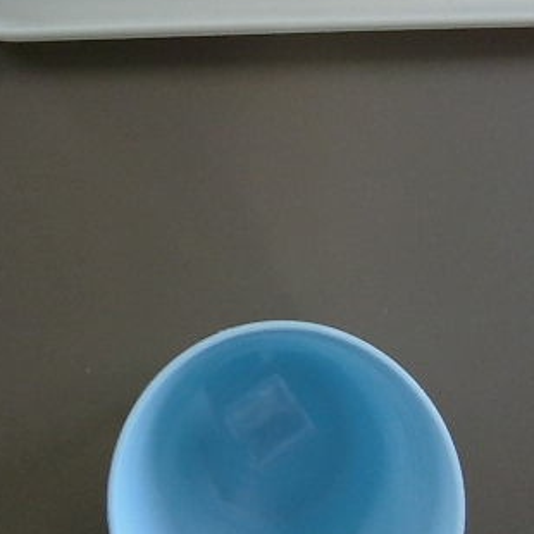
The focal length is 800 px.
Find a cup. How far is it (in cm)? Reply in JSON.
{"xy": [279, 462], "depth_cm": 24.9}
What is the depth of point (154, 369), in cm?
25.6
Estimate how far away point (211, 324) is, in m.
0.26
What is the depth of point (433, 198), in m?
0.27
